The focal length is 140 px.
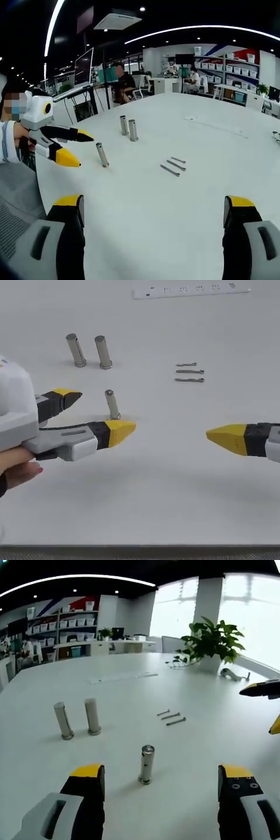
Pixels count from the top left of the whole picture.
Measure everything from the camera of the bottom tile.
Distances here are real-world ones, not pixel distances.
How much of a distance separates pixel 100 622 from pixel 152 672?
199.79 inches

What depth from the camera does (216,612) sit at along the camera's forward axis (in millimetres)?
1955

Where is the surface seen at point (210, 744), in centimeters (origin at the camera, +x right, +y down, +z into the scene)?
(13.1, 8.3, 22.3)

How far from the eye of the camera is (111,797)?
0.135 metres

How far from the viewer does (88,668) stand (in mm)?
642

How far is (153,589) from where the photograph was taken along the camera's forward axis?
348.5cm

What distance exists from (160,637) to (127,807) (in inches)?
158.99

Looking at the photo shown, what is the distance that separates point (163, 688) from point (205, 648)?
0.480 metres

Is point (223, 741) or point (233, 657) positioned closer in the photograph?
point (223, 741)

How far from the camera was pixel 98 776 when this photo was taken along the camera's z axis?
87 millimetres

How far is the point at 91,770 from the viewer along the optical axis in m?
0.092

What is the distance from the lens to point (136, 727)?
0.265 metres

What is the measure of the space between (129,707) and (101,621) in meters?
5.355

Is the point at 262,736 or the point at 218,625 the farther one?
the point at 218,625

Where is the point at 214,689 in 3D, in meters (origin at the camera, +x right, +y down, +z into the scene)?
(0.298, -0.046, 0.492)

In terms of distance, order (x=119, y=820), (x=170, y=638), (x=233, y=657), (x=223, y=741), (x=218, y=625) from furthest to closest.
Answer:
(x=170, y=638) > (x=233, y=657) > (x=218, y=625) > (x=223, y=741) > (x=119, y=820)

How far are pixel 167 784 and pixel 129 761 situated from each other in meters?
0.065

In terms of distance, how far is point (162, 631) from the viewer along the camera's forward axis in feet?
11.661

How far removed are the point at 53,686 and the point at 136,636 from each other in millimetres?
3620

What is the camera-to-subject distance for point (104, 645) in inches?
104.64

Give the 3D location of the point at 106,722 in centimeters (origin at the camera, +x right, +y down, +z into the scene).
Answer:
(-6.9, 4.5, 27.2)

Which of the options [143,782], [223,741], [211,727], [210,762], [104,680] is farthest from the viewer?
[104,680]

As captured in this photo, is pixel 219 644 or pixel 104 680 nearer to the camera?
pixel 104 680
